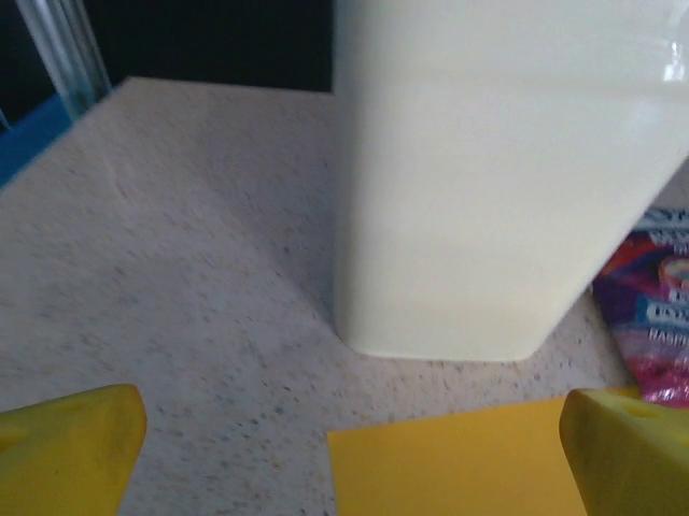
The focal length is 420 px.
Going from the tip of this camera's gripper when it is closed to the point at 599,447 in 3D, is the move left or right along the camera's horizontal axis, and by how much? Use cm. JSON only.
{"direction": "right", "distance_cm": 4.8}

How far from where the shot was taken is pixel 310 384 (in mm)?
212

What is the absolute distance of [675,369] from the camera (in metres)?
0.208

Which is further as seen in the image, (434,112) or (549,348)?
(549,348)

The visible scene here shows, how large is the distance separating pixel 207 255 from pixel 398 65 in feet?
0.653

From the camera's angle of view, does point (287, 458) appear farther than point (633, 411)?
Yes

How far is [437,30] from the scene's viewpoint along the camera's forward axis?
105 millimetres

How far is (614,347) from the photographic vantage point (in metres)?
0.234

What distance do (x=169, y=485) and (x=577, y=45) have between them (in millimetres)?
213

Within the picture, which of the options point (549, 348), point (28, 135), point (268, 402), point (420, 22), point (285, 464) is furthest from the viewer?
point (28, 135)

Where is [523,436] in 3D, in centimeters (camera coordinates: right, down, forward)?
(8.5, 8.5, 19.7)

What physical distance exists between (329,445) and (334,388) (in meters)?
0.029

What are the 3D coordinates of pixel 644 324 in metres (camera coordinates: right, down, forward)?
(0.162, 0.036, 0.224)

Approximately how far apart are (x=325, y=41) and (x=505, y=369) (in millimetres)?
372

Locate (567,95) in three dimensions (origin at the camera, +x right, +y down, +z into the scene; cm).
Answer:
(6.2, -4.5, 11.5)

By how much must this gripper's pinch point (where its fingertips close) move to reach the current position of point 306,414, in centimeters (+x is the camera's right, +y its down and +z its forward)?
(-2.0, 4.1, 10.8)

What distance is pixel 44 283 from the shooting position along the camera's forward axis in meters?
0.251

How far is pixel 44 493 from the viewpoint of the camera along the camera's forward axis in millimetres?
66

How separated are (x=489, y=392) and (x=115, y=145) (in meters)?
0.357

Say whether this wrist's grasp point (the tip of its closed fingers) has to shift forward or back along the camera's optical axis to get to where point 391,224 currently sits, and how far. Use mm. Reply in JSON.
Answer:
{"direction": "forward", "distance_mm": 62}

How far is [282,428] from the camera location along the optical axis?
0.195 meters

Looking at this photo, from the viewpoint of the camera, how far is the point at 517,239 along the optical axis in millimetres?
156

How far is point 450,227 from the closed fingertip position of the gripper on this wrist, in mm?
84

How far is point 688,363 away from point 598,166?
0.475 feet

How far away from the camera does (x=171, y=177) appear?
335 millimetres

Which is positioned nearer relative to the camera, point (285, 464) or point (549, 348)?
point (285, 464)

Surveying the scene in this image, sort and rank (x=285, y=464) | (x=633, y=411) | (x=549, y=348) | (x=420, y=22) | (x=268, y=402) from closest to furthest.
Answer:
1. (x=633, y=411)
2. (x=420, y=22)
3. (x=285, y=464)
4. (x=268, y=402)
5. (x=549, y=348)
